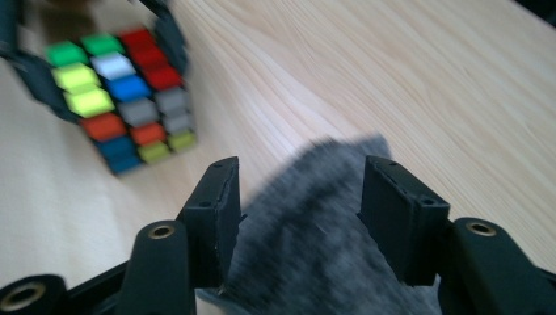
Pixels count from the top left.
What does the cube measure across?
roughly 1.7 centimeters
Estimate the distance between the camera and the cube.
roughly 14.3 centimeters
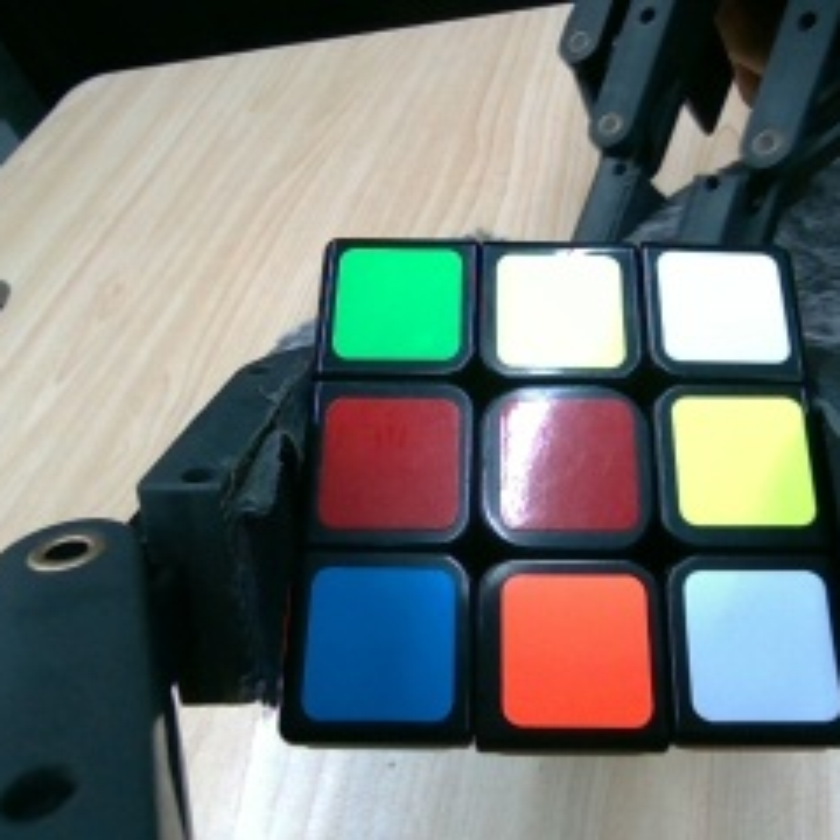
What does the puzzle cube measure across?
roughly 5.7 centimeters
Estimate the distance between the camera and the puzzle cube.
roughly 8.4 centimeters
